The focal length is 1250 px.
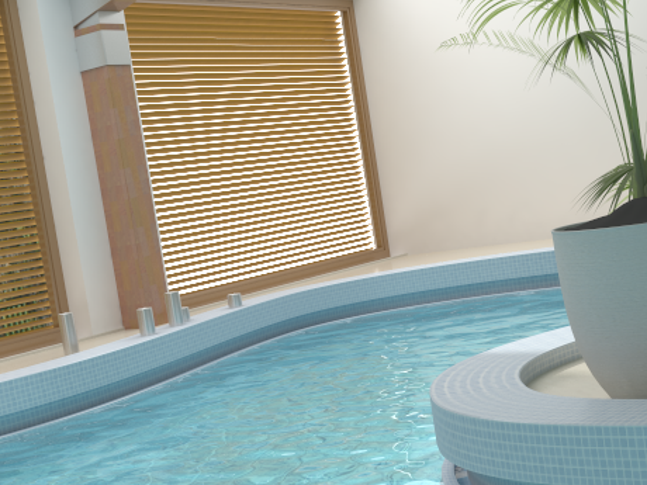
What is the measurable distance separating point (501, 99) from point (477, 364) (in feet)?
28.7

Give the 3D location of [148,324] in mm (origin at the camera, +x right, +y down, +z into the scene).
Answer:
(-1248, 581, 8815)

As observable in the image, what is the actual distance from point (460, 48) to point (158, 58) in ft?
12.0

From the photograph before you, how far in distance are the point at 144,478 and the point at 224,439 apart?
75cm

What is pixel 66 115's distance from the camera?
10185mm

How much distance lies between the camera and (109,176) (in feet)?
34.0

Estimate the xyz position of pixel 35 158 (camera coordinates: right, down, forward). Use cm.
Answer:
(-236, -70, 1014)

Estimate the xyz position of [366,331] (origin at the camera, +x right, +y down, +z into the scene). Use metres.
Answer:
(0.34, 0.71, 10.02)

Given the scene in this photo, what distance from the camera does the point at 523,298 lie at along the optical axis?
10647mm

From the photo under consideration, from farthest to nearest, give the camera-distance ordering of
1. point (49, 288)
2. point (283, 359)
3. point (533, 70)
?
point (533, 70), point (49, 288), point (283, 359)

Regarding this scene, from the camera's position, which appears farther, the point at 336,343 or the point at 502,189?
the point at 502,189

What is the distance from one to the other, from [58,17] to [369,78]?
16.9 ft

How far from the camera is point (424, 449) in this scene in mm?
5429

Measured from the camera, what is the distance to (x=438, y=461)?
5154 millimetres

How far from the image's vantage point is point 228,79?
12.8 m

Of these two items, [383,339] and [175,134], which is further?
[175,134]

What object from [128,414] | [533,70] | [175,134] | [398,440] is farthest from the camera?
[533,70]

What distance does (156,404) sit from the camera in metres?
7.80

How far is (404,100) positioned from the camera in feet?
47.3

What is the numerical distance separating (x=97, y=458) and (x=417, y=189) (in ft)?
28.4

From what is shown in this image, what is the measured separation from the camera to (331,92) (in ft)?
47.8

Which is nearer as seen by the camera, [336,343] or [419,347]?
[419,347]

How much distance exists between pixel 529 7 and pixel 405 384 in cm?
732
